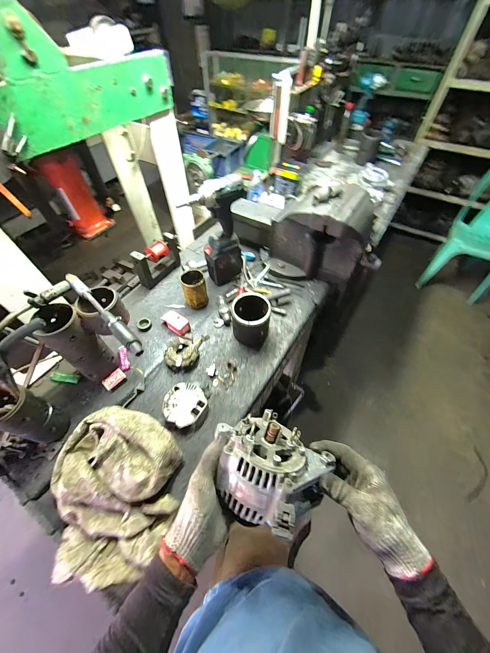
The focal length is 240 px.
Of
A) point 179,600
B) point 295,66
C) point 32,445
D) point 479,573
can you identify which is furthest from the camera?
point 479,573

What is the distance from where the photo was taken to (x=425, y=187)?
7.082ft

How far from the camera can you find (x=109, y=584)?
44.0cm

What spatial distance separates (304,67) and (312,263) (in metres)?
0.883

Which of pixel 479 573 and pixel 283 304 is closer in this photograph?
pixel 283 304

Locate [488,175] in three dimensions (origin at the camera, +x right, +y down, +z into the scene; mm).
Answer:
(1880, -1166, 1863)

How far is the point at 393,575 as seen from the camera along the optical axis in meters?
0.298

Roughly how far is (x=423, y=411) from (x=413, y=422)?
116 millimetres

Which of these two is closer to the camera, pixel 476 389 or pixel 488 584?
pixel 488 584

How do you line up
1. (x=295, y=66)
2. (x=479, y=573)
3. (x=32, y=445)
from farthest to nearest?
1. (x=479, y=573)
2. (x=295, y=66)
3. (x=32, y=445)

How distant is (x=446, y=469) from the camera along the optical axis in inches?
52.79

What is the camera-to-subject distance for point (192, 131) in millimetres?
1826

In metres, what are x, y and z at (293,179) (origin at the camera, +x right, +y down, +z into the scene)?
(0.235, -0.711, 1.166)

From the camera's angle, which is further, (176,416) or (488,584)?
(488,584)

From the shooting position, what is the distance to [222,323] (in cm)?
78.7

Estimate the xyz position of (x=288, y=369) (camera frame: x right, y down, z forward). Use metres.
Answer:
(0.202, 0.200, 1.127)

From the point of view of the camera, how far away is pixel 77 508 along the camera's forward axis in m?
0.470

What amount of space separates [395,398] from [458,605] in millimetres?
1552

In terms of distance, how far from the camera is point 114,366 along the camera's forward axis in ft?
2.201

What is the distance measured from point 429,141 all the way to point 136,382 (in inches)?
106.04

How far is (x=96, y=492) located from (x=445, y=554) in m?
1.647

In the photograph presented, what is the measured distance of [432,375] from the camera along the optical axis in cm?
165.8

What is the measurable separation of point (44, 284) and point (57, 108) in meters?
0.450
